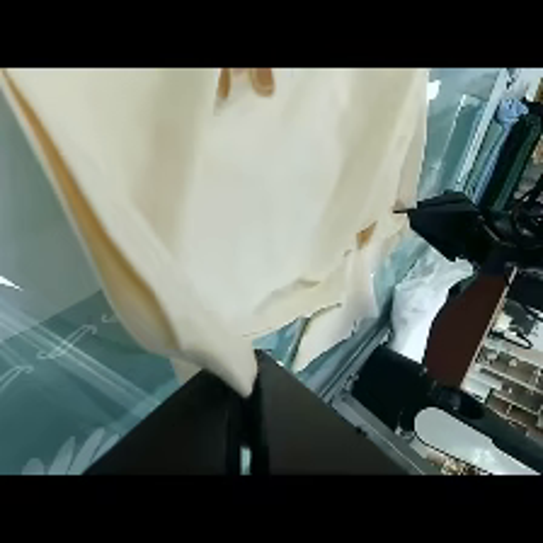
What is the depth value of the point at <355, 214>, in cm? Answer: 48.2 centimetres
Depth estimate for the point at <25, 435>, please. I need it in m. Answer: 0.246 metres
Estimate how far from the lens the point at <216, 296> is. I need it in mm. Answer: 347 millimetres
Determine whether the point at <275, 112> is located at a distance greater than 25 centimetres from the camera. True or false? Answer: true
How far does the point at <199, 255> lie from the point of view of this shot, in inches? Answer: 12.2 inches
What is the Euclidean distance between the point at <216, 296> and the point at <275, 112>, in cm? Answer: 11.1 centimetres
